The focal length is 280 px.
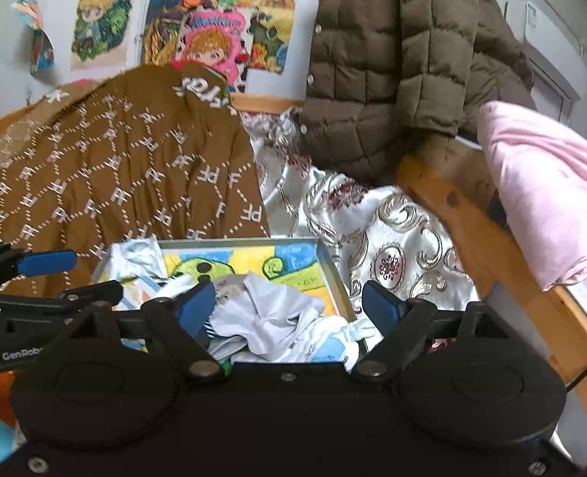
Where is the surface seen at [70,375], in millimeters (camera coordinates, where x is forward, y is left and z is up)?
(45, 52, -32)

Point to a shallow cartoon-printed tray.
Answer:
[332, 270]

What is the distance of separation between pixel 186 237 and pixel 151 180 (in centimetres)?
14.2

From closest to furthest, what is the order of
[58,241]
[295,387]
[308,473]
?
1. [308,473]
2. [295,387]
3. [58,241]

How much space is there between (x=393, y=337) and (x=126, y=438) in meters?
0.068

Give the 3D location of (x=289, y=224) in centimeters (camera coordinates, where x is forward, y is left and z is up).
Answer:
(59.9, 0.9, 3.0)

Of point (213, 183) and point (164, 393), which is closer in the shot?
point (164, 393)

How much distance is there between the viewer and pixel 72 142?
19.33 inches

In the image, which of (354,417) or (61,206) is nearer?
(354,417)

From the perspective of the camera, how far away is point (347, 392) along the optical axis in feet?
0.173

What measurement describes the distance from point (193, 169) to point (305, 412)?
0.545 m

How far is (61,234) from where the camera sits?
0.393m

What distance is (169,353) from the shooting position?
6.1 cm

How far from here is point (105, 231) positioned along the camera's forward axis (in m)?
0.440

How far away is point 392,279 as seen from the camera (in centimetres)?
40.2

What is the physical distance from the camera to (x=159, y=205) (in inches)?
18.70

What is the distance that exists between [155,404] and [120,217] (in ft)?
1.659

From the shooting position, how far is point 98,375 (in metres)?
0.048
